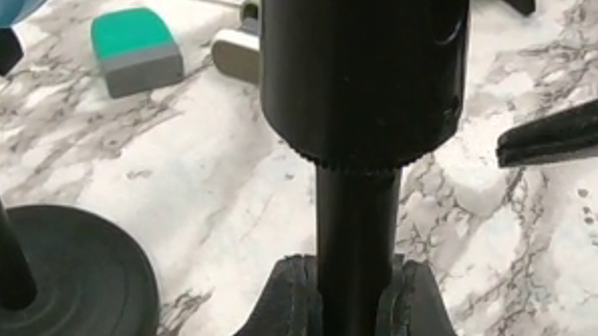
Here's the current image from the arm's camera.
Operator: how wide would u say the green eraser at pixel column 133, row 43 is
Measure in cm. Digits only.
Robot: 4.3
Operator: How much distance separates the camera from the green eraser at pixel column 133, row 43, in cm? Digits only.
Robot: 44.2
